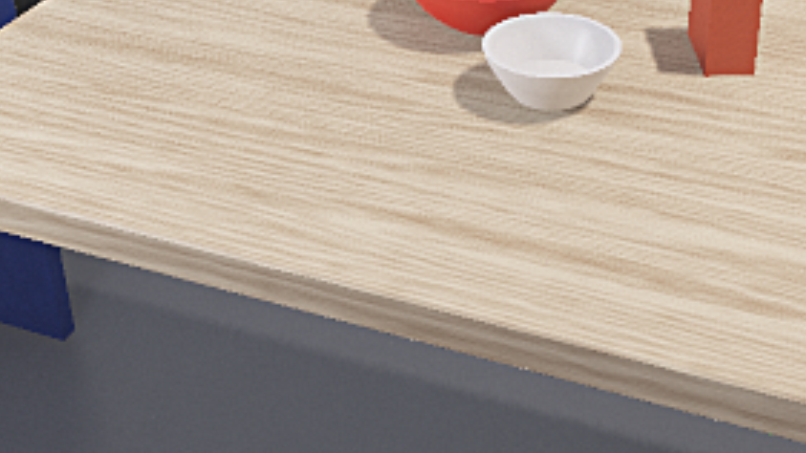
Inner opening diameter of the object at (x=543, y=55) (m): 0.088 metres
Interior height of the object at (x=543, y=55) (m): 0.028 metres
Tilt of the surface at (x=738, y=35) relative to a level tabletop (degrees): 90 deg
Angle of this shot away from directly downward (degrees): 55 deg
